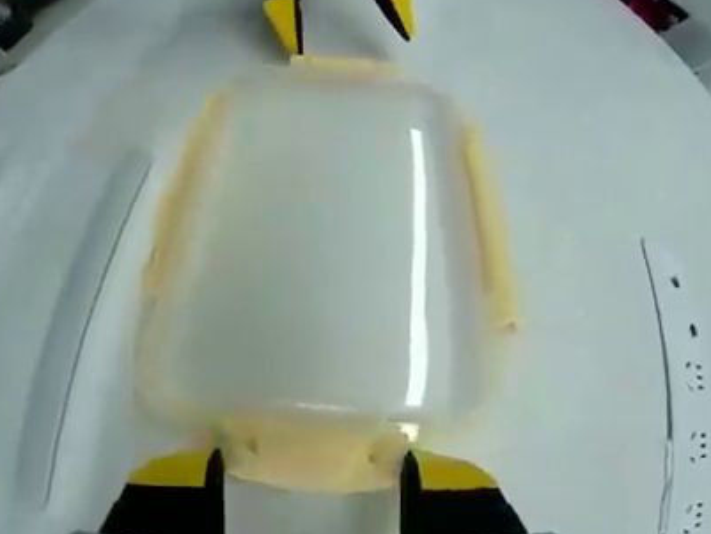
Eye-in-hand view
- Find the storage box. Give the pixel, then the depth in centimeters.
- (318, 261), 15.6 cm
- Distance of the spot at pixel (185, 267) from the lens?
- 14.7 cm.
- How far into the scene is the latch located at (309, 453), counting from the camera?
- 11.1 cm.
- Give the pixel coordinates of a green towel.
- I'd need a view that shows the green towel, and this one doesn't.
